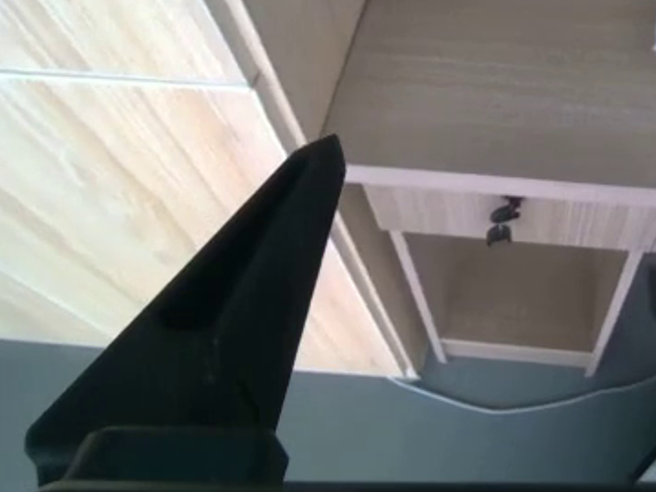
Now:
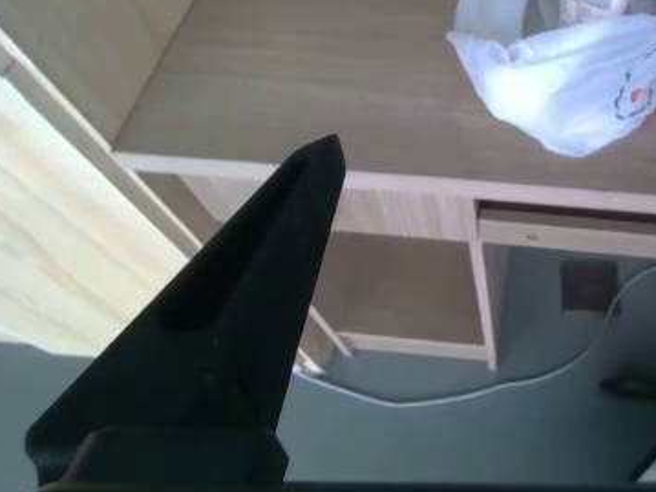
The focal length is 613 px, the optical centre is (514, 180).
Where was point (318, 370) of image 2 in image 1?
[415, 376]
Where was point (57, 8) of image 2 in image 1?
[290, 17]
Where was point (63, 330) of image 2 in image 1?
hidden
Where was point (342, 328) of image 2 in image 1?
[446, 335]
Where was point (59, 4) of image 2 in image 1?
[291, 13]
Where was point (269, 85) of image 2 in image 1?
[461, 93]
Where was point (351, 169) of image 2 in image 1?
[564, 180]
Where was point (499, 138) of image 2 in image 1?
out of view
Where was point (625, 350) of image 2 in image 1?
out of view
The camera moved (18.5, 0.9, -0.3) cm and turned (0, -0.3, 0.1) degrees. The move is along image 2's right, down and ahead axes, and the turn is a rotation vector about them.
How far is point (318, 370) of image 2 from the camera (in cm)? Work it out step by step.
Same point in image 1: (415, 376)
Lens distortion: small
Corrected for the turn = (415, 376) rotated by (0, 0.3, -0.1) degrees = (419, 376)
Parallax in x = 419 - 318 = 101 px
Pixels from centre = 419 - 514 = -95 px
Depth = (focal length * move right - pixels from centre * move ahead) / parallax = (613 * 18.5 - (-95) * (-0.3)) / 101 = (11340.5 - 28.5) / 101 = 11312 / 101 = 112.0 cm
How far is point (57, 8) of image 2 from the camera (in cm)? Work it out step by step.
Same point in image 1: (290, 17)
Lens distortion: small
Corrected for the turn = (290, 17) rotated by (0, 0.3, -0.1) degrees = (293, 18)
Parallax in x = 293 - 57 = 236 px
Pixels from centre = 293 - 514 = -221 px
Depth = (focal length * move right - pixels from centre * move ahead) / parallax = (613 * 18.5 - (-221) * (-0.3)) / 236 = (11340.5 - 66.3) / 236 = 11274.2 / 236 = 47.8 cm
